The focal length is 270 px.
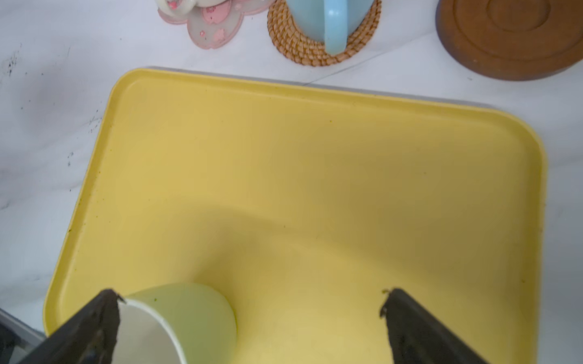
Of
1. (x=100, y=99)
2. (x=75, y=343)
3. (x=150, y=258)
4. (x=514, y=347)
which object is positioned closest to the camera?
(x=75, y=343)

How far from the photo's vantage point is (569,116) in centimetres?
22.8

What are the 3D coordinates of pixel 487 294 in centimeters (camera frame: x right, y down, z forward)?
(13.0, 6.9, 21.9)

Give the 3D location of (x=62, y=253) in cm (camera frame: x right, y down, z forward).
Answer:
(-23.2, 6.8, 25.4)

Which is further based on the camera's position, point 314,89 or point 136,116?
point 136,116

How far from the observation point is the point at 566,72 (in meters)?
0.23

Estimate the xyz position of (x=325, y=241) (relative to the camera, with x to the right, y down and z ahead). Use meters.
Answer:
(0.025, 0.044, 0.236)

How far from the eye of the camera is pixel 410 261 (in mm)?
228

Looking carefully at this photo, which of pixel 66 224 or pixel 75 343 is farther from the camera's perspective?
pixel 66 224

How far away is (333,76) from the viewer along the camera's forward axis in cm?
25.4

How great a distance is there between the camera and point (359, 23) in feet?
0.75

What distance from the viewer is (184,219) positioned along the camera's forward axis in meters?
0.25

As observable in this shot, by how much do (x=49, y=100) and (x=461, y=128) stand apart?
44.4 cm

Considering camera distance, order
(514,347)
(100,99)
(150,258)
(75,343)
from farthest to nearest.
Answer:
(100,99) > (150,258) > (514,347) > (75,343)

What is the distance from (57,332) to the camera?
0.226 feet

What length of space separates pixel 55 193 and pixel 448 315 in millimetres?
387

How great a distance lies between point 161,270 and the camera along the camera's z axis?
25.0 centimetres

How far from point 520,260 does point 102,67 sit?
1.399 feet

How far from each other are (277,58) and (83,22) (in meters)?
0.27

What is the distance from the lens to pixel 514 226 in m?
0.22

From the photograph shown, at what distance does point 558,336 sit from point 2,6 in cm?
70.8

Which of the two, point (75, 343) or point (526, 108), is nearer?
point (75, 343)

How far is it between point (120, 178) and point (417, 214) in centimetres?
27.8
